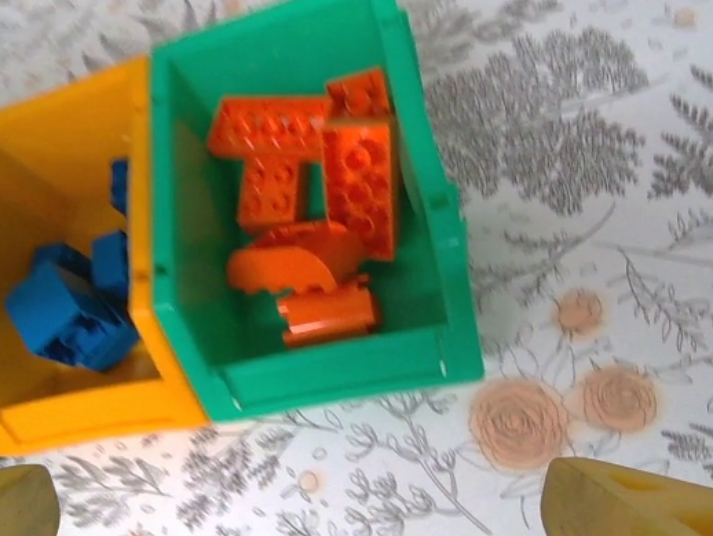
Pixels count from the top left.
Query: How far is the yellow-orange bin @ <30, 179> displaced sideways from the gripper fingers? Reply in plain English.
Result: The horizontal offset in the image from the tool tip to the yellow-orange bin @ <30, 179> is 15.9 centimetres left.
Query: Determine if the blue lego @ <66, 324> is positioned left of the end effector.
Result: Yes.
Query: How far must you still advance to be level with the blue lego @ <66, 324>? Reply in plain English.
Result: The gripper's remaining advance to be level with the blue lego @ <66, 324> is 15.3 centimetres.
Query: Measured only along the gripper's pointing direction, how far away from the fingertips is the yellow-orange bin @ <30, 179>? Reply in plain English.
Result: The gripper's remaining advance to be level with the yellow-orange bin @ <30, 179> is 25.3 centimetres.
